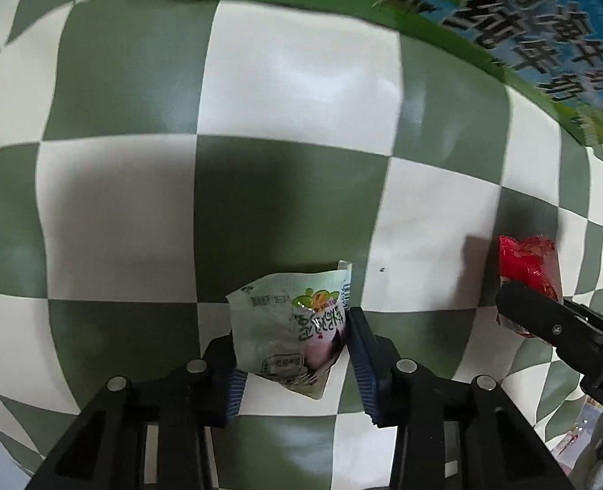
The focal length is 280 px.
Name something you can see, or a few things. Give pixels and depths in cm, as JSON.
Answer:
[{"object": "snack packet", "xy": [293, 332], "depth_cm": 9.1}, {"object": "counter", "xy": [119, 207], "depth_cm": 9.7}]

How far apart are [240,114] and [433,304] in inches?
5.31

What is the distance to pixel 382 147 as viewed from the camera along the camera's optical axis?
11.2cm

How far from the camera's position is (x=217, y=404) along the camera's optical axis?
0.063m

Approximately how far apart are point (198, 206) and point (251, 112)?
4.3cm

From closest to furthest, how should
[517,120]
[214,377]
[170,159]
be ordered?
[214,377]
[170,159]
[517,120]

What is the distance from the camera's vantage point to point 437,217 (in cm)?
12.6

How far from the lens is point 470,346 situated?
5.82 inches

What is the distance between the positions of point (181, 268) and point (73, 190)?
0.065 m

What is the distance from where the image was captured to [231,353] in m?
0.087

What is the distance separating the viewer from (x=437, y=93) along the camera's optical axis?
0.354ft

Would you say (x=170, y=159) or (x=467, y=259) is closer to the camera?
(x=170, y=159)

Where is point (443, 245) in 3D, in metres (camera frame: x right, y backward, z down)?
(0.074, -0.130, 0.000)

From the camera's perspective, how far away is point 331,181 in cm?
11.2

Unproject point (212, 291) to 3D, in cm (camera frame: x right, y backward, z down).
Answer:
(-3.9, -11.4, 2.0)

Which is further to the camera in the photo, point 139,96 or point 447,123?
point 447,123

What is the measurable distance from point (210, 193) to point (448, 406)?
112mm

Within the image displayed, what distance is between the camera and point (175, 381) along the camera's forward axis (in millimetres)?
69
